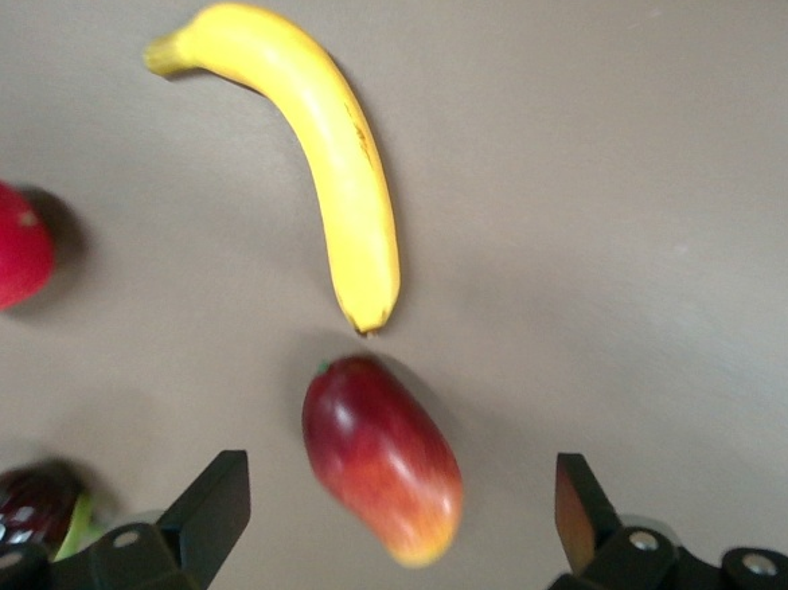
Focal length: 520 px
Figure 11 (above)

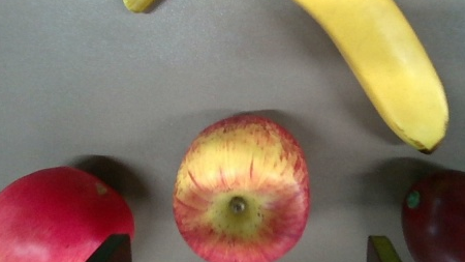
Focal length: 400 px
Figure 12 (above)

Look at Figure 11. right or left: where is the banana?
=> Left
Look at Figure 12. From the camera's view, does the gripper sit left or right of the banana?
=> Left
